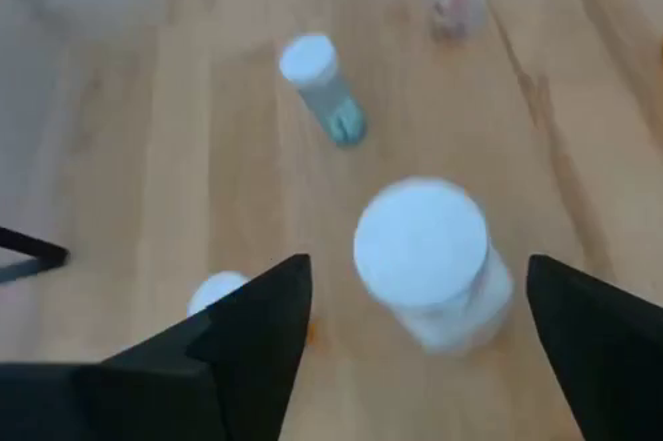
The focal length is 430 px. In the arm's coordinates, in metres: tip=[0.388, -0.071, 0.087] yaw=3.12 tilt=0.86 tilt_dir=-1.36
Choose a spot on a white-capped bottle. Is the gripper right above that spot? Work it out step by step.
White-capped bottle: at (431, 261)
Where the gripper would land: (426, 288)
Error right in the picture ~ 0.002 m
Error up in the picture ~ 0.007 m
Picture right, in the arm's axes = (cos(yaw), sin(yaw)) = (cos(3.12), sin(3.12)) = (-1.000, 0.022)
Picture up, in the arm's axes = (-sin(yaw), cos(yaw)) = (-0.022, -1.000)
Move = error right * picture right + error up * picture up = 0.002 * (-1.000, 0.022) + 0.007 * (-0.022, -1.000) = (-0.002, -0.007) m
New position = tip + move = (0.388, -0.071) + (-0.002, -0.007) = (0.386, -0.078) m
Length of the move = sqrt((-0.002)**2 + (-0.007)**2) = 0.007 m
Lined up (within 0.02 m)? 0.007 < 0.02, so yes
